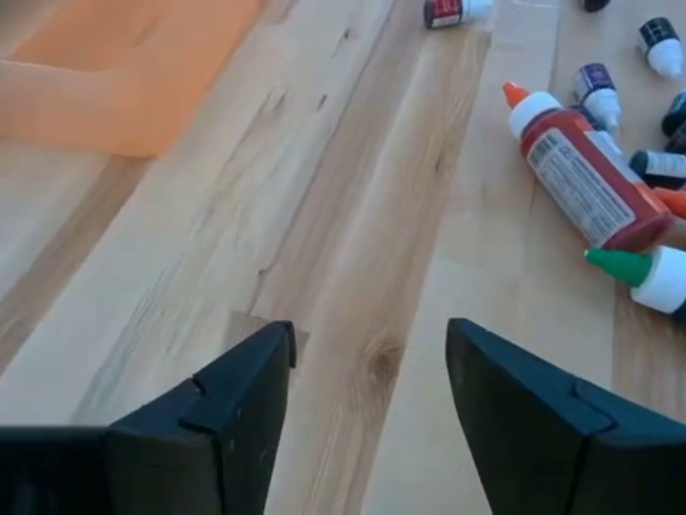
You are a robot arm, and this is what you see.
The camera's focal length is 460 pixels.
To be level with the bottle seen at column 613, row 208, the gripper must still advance 10.8 centimetres.
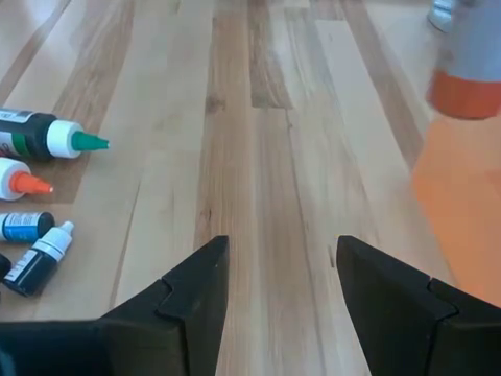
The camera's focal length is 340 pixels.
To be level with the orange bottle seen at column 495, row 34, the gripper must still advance 5.6 centimetres.
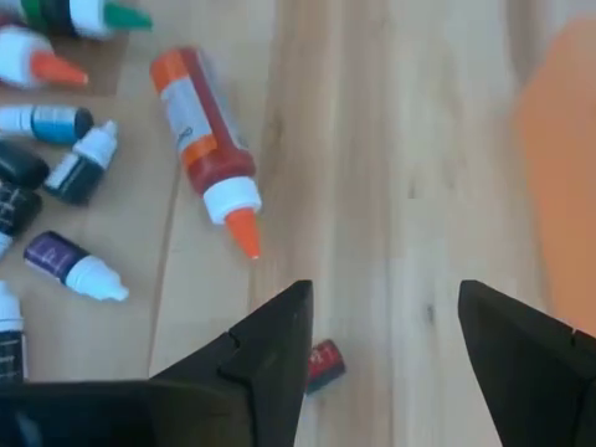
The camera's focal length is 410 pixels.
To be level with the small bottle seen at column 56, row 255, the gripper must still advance 7.6 centimetres.
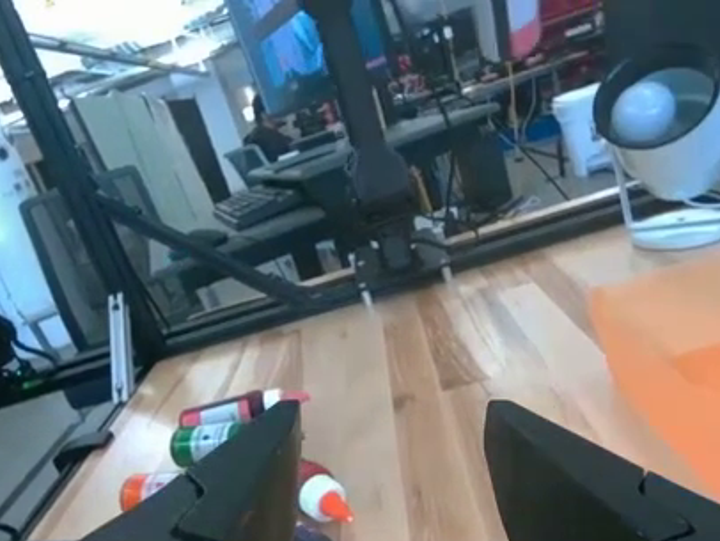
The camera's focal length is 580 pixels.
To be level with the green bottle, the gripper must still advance 31.3 centimetres.
